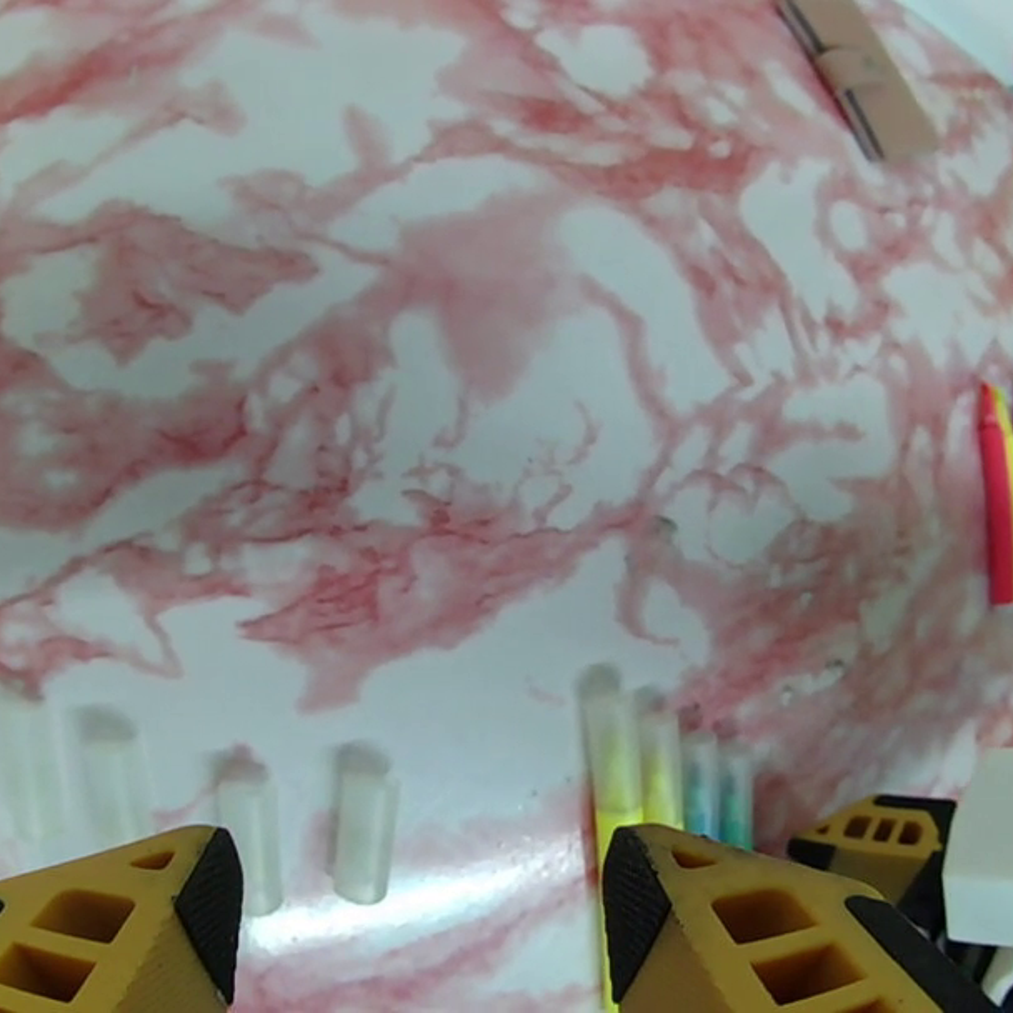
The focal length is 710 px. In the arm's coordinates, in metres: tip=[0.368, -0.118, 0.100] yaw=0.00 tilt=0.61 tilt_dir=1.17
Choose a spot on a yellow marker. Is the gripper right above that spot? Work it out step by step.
Yellow marker: pixel (1000, 402)
Spot straight below the gripper: (335, 724)
Error right in the image ≈ 0.349 m
Error up in the image ≈ 0.126 m
Image right, in the arm's axes = (cos(yaw), sin(yaw)) = (cos(0.00), sin(0.00)) = (1.000, 0.000)
Image up, in the arm's axes = (-sin(yaw), cos(yaw)) = (0.000, 1.000)
Move = error right · image right + error up · image up = 0.349 · (1.000, 0.000) + 0.126 · (0.000, 1.000) = (0.349, 0.126) m
New position = tip + move = (0.368, -0.118) + (0.349, 0.126) = (0.717, 0.008) m
Length of the move = √(0.349² + 0.126²) = 0.371 m
Lined up (within 0.02 m)? 0.371 ≥ 0.02, so no
